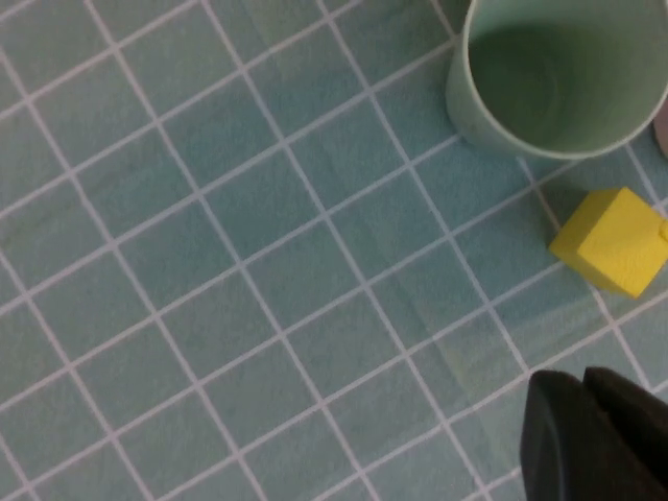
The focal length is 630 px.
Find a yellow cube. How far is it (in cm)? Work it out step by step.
Location: (613, 240)
Edges: (588, 279), (645, 203)
Span in pixels = √((645 - 588)² + (279 - 203)²) = 95 px
True span ≈ 4.3 cm
Depth = focal length · true span / span in pixels = 630 · 4.3 / 95 = 28.5 cm
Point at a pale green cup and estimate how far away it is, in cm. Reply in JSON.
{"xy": [555, 78], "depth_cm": 31.3}
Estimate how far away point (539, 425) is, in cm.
10.9
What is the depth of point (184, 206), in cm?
31.5
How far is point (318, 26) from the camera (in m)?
0.317
